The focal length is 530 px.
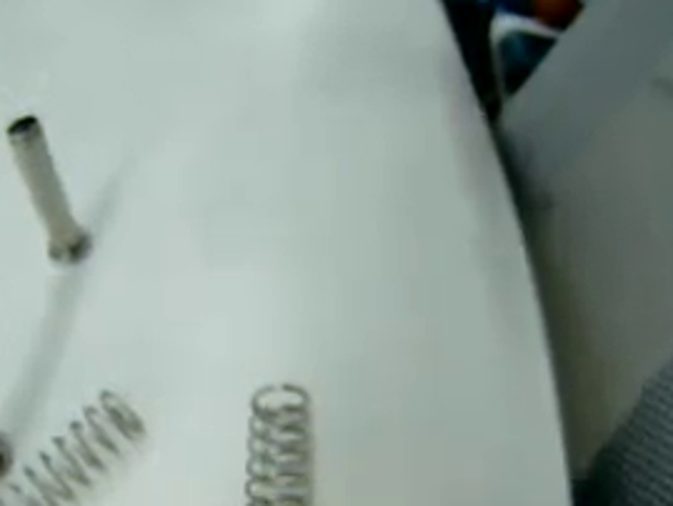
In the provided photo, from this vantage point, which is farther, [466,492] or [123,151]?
[123,151]

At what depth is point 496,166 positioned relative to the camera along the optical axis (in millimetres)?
237

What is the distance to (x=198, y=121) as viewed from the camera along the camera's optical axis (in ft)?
0.799

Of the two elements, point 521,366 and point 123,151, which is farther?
point 123,151

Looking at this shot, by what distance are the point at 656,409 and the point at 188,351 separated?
15.7 centimetres

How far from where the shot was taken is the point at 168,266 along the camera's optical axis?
0.182m

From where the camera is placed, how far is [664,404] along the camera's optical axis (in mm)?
148

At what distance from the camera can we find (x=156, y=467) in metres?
0.133

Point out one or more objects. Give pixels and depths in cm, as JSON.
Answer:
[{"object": "held spring", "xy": [276, 439], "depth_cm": 14.2}, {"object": "loose spring", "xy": [63, 469], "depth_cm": 12.8}]

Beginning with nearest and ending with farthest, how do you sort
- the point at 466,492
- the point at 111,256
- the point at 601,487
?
the point at 466,492 → the point at 601,487 → the point at 111,256

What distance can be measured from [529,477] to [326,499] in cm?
6.1

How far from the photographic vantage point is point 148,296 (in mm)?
172

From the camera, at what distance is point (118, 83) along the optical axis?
26.7cm

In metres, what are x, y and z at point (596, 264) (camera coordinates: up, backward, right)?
(-0.003, -0.195, 0.105)

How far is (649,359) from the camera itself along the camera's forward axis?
0.528ft

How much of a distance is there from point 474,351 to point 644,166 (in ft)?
0.334

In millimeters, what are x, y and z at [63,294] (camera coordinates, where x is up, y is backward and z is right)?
(-14, -169, -96)
